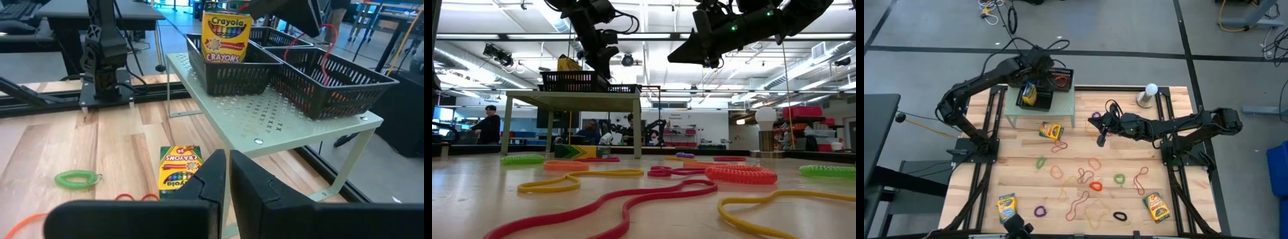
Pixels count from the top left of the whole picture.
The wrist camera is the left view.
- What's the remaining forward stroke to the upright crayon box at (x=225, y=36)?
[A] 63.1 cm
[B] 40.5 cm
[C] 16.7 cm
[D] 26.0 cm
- [D] 26.0 cm
